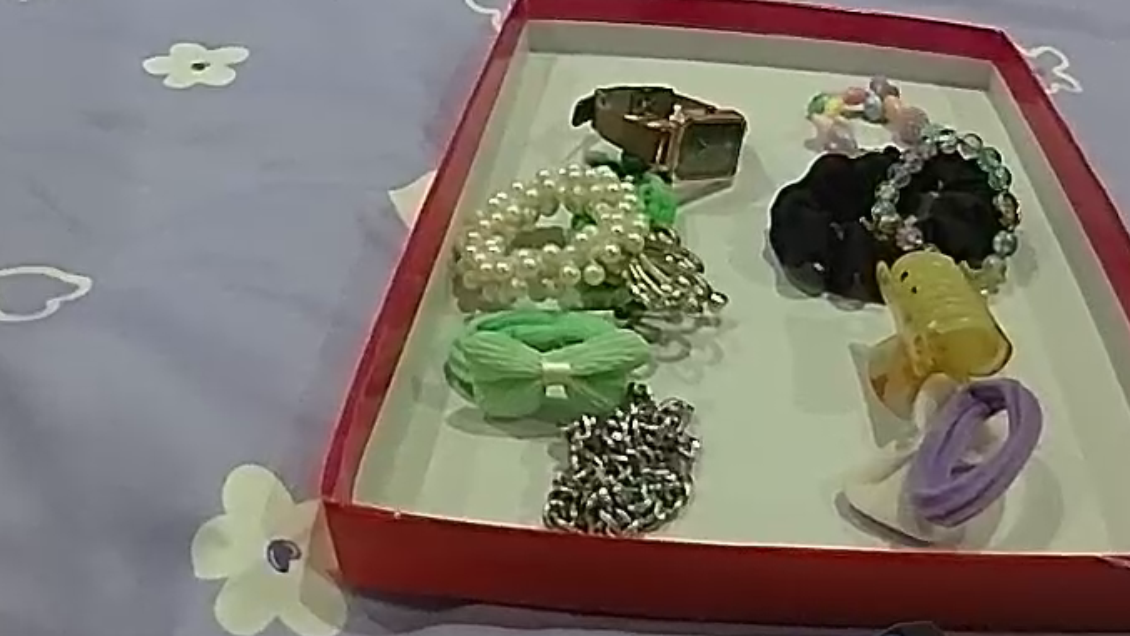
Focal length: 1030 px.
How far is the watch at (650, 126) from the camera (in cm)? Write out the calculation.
True span ≈ 5.9 cm
Edges: (577, 101), (738, 156)
Apparent span = √((738 - 577)² + (156 - 101)²) = 170 px
Distance = focal length · true span / apparent span = 1030 · 5.9 / 170 = 35.7 cm
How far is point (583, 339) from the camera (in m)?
0.263
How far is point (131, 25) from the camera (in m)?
0.446
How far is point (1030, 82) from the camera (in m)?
0.341
